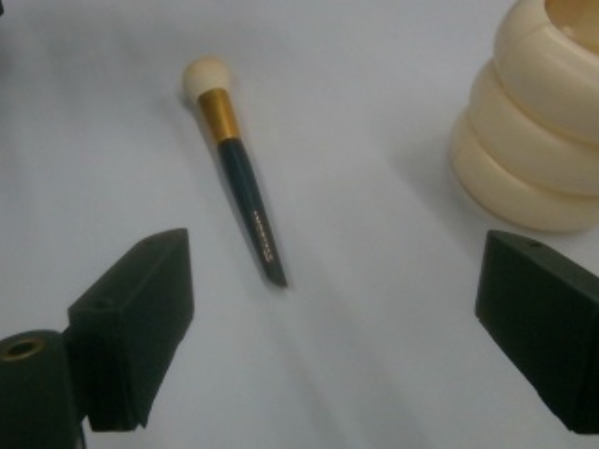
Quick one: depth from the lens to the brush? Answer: 22.9 cm.
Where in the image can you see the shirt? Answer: Can't see any shirt.
